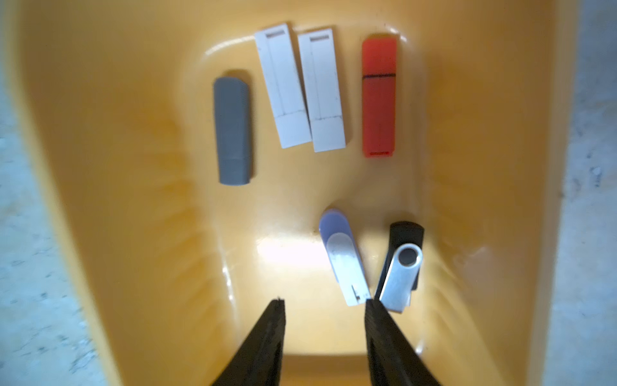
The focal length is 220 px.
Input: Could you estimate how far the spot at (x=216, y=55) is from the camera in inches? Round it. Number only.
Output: 5
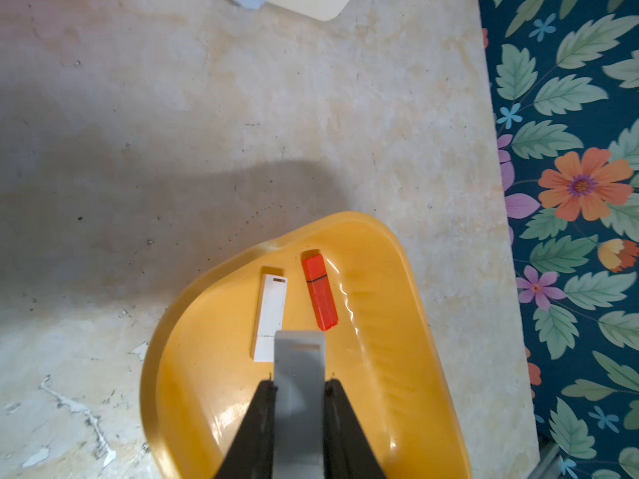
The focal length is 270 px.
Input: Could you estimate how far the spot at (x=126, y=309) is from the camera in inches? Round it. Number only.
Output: 6
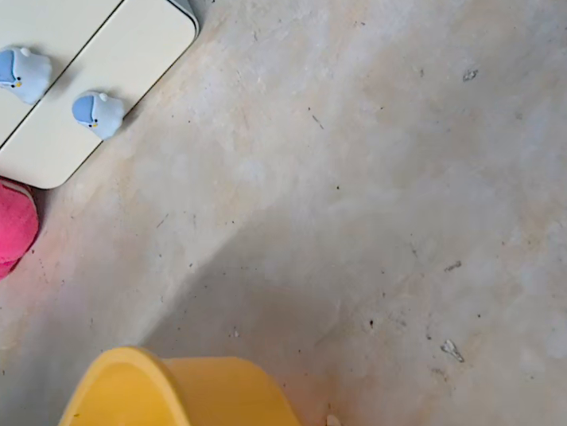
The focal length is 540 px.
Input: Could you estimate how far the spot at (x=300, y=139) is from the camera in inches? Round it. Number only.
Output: 12
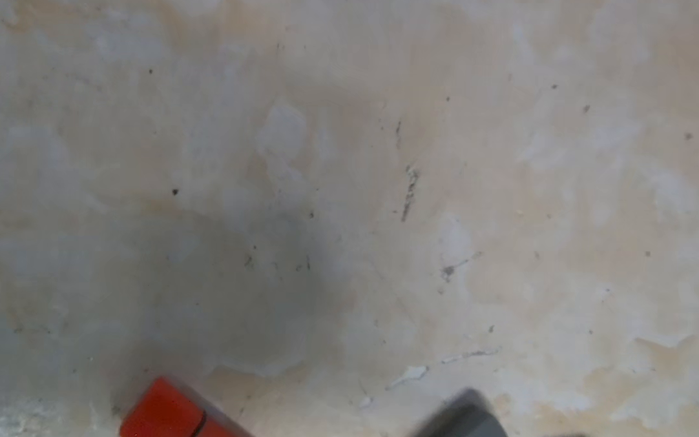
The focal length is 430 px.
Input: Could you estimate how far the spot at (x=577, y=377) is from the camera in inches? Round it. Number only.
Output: 6
